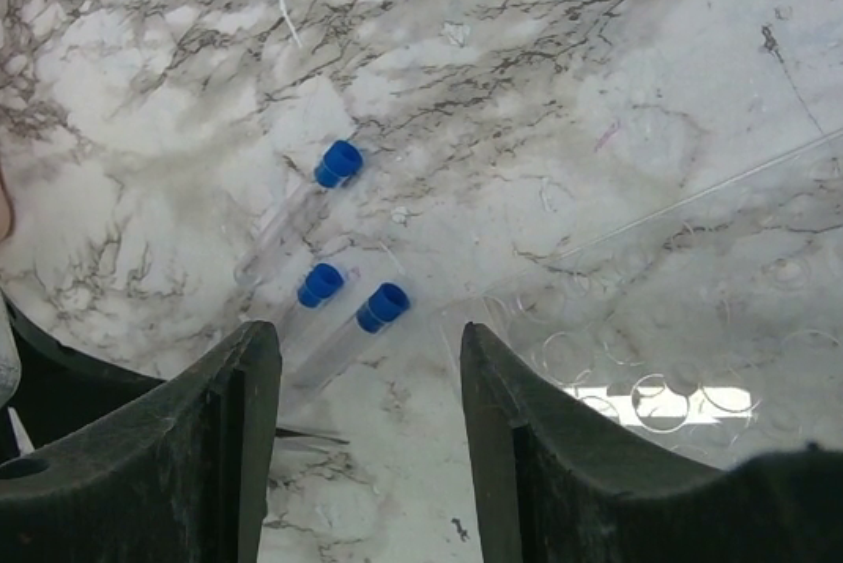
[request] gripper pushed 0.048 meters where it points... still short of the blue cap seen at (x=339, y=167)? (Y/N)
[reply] Y
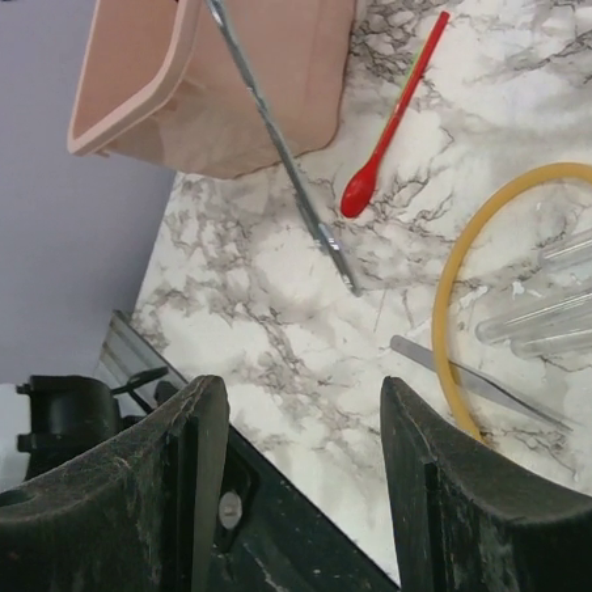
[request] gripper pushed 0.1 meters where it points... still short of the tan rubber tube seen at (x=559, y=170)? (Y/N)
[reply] Y
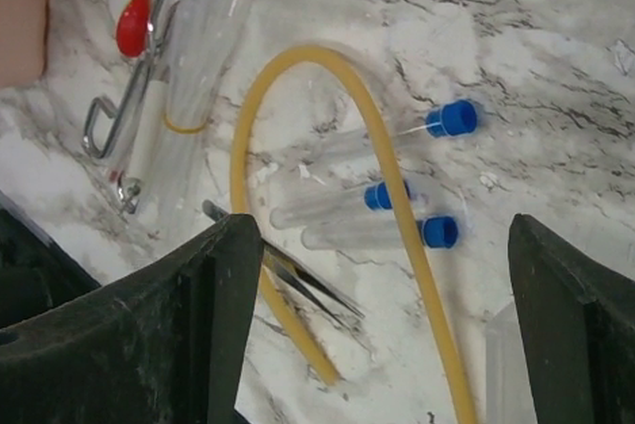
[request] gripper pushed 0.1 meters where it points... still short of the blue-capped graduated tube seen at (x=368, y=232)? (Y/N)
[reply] N
